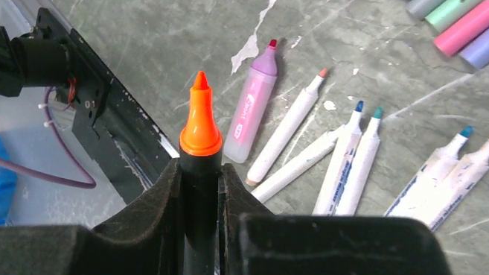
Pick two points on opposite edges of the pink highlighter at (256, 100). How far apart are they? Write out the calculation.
True size ≈ 2.2 cm
Endpoints: (241, 95), (267, 104)
Size in pixels = √((267 - 241)² + (104 - 95)²) = 28 px
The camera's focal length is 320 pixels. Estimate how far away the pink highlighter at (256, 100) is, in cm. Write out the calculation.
Depth = focal length × true size / size in pixels = 320 × 2.2 / 28 = 25.1 cm
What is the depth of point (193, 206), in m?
0.128
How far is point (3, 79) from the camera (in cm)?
35.4
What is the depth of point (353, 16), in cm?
21.0
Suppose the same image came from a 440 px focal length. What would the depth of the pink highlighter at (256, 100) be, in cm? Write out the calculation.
Depth = focal length × true size / size in pixels = 440 × 2.2 / 28 = 34.6 cm
